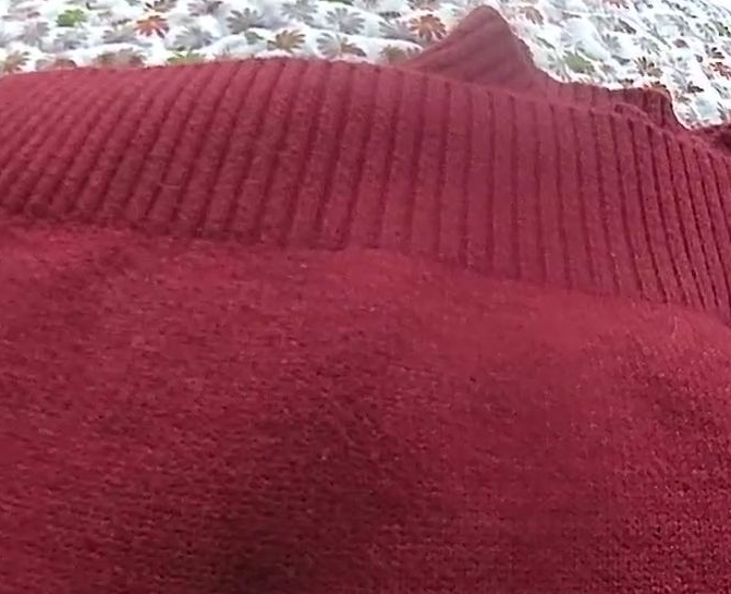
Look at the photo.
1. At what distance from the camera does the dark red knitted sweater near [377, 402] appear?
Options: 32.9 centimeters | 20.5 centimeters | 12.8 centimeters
12.8 centimeters
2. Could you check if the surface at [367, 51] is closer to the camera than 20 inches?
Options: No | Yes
Yes
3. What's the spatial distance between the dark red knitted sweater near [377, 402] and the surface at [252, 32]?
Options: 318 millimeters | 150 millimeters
150 millimeters
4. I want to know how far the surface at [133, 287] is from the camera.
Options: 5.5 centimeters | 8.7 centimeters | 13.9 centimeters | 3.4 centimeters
13.9 centimeters
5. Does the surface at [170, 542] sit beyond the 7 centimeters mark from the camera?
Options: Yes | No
Yes
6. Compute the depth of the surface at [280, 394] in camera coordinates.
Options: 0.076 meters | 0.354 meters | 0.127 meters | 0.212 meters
0.127 meters
